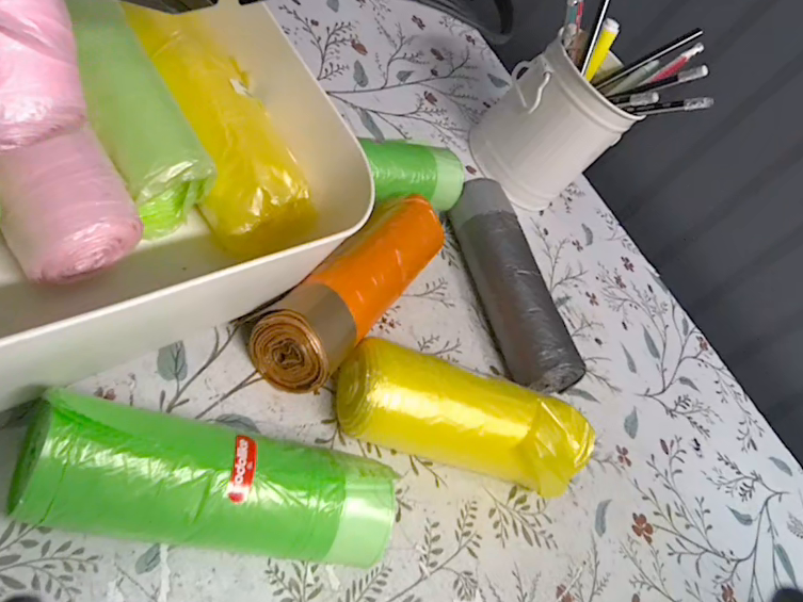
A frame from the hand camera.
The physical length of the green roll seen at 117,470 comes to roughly 5.7 in.
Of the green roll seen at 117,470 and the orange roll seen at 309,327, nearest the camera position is the green roll.
